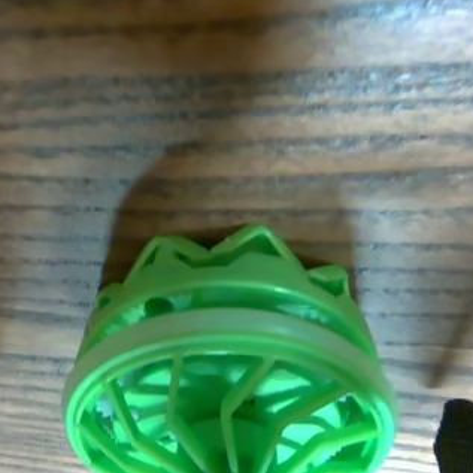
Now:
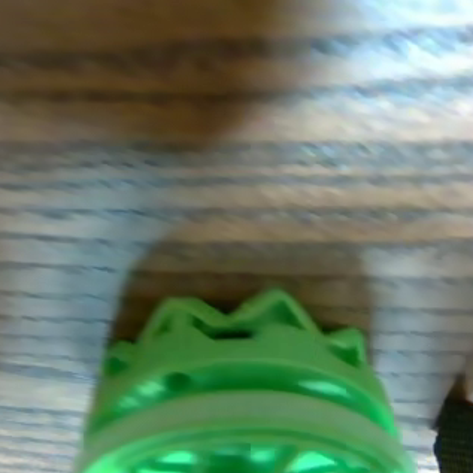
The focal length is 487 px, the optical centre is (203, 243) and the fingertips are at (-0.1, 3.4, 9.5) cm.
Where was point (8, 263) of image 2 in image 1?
[3, 205]
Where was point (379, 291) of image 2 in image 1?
[359, 227]
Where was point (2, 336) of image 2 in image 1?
[3, 280]
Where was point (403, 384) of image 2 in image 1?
[393, 325]
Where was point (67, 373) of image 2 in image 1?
[65, 318]
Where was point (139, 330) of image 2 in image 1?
[128, 270]
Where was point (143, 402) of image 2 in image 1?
[125, 326]
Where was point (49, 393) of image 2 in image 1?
[50, 339]
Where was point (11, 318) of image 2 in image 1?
[10, 262]
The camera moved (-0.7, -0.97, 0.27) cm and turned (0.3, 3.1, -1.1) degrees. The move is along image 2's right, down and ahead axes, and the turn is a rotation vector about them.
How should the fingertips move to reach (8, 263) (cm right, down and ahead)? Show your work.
Match in image 1: (3, 205)
Lens distortion: small
Without the rotation = (3, 205) rotated by (-0.3, -3.1, 1.1) degrees = (-28, 202)
Shift in y = 202 − 263 = -61 px
Pixels from centre = 202 − 243 = -41 px
Depth = (focal length × move down − pixels from centre × move ahead) ÷ shift = (487 × (-0.97) − (-41) × 0.27) ÷ (-61) = (-472.39 − (-11.07)) ÷ (-61) = -461.32 ÷ (-61) = 7.6 cm
Right of the camera = (x − centre x) × depth ÷ focal length = (8 − 203) × 7.6 ÷ 487 = -3.0 cm
Down from the camera = (y − centre y) × depth ÷ focal length = (263 − 243) × 7.6 ÷ 487 = 0.3 cm
From the fingertips = (right, down, depth) − fingertips = (-3.0, 0.3, 7.6) − (-0.1, 3.4, 9.5) = (-2.9, -3.1, -1.9) cm
Between the fingers? no
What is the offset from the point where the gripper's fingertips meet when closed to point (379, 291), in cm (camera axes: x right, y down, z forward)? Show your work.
Match in image 1: (359, 227)
Lens distortion: small
Without the rotation = (359, 227) rotated by (-0.3, -3.1, 1.1) degrees = (331, 232)
Shift in y = 232 − 291 = -59 px
Pixels from centre = 232 − 243 = -11 px
Depth = (focal length × move down − pixels from centre × move ahead) ÷ shift = (487 × (-0.97) − (-11) × 0.27) ÷ (-59) = (-472.39 − (-2.97)) ÷ (-59) = -469.42 ÷ (-59) = 8.0 cm
Right of the camera = (x − centre x) × depth ÷ focal length = (379 − 203) × 8.0 ÷ 487 = 2.9 cm
Down from the camera = (y − centre y) × depth ÷ focal length = (291 − 243) × 8.0 ÷ 487 = 0.8 cm
From the fingertips = (right, down, depth) − fingertips = (2.9, 0.8, 8.0) − (-0.1, 3.4, 9.5) = (3.0, -2.6, -1.5) cm
Between the fingers? no
